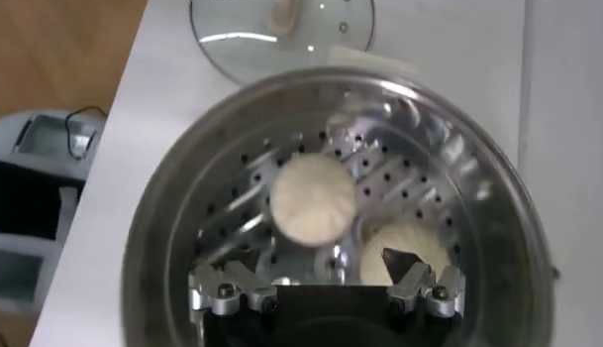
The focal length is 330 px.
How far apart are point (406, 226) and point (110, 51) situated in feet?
4.592

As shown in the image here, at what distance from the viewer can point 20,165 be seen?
92.4 centimetres

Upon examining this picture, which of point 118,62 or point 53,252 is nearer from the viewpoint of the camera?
point 53,252

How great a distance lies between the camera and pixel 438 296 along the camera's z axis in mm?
148

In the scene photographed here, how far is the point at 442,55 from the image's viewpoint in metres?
0.517

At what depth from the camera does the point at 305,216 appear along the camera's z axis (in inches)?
10.24

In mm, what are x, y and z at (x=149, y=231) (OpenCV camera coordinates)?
(-104, 39, 223)

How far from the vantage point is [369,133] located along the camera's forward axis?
0.302 metres

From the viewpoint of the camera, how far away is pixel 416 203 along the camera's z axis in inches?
11.62

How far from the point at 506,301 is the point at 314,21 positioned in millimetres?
448

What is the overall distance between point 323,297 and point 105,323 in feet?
1.214

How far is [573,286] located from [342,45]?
47.4 centimetres

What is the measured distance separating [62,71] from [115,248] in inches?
45.71

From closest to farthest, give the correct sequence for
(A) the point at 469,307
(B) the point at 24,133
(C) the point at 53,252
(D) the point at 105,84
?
(A) the point at 469,307 < (C) the point at 53,252 < (B) the point at 24,133 < (D) the point at 105,84

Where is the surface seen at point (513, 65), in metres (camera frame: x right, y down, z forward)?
(0.342, -0.173, 0.524)

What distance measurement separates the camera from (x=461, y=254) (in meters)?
0.280

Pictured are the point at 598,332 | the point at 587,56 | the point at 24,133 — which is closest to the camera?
the point at 598,332

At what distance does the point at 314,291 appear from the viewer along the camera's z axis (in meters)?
0.158

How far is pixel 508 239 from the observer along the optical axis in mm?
242

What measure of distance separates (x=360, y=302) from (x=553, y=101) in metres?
0.538

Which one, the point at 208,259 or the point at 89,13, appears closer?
the point at 208,259

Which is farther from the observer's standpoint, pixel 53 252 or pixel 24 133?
pixel 24 133

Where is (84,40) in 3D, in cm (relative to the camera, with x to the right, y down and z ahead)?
(-83.7, -51.4, 128.3)
